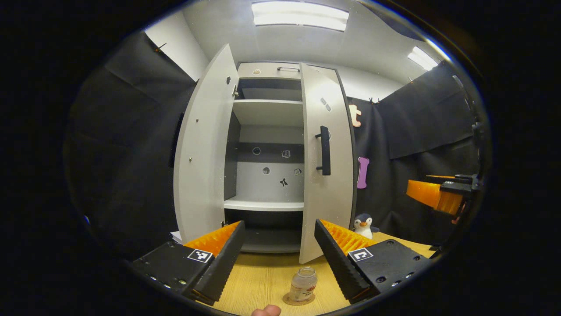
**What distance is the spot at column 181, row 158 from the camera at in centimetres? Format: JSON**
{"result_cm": 19.4}

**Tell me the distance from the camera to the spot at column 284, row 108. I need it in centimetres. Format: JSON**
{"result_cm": 54.9}

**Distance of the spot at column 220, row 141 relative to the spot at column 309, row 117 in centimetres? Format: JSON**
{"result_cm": 27.7}

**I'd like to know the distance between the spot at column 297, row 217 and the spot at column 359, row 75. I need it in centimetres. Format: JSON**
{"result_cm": 182.3}

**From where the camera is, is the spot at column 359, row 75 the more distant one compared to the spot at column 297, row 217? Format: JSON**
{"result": true}

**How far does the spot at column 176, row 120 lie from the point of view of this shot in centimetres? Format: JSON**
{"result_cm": 74.7}

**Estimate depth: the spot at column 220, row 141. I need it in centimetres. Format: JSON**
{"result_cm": 39.7}

